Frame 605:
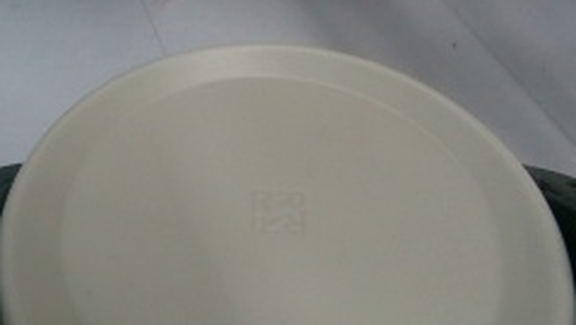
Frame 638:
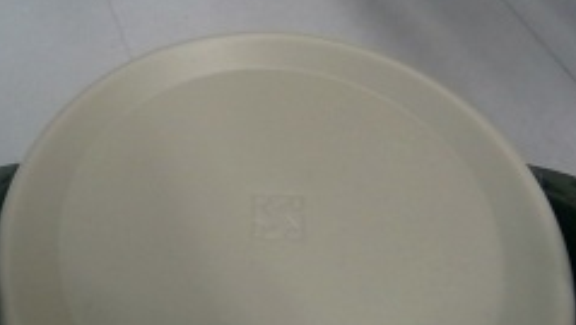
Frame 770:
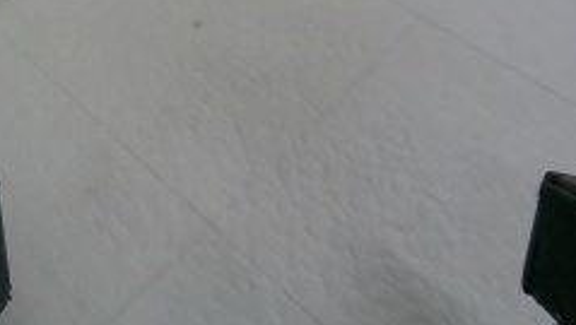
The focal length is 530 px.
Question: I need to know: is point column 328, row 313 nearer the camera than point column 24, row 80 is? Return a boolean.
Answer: true

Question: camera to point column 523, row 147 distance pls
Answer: 6.0 inches

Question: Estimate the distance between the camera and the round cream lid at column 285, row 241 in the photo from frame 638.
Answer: 2.8 inches

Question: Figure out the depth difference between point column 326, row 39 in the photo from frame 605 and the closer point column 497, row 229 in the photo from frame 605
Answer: 3.4 inches

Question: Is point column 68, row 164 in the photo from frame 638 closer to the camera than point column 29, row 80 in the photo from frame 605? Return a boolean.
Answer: true

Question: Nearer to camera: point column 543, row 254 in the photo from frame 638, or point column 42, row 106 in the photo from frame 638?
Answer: point column 543, row 254 in the photo from frame 638

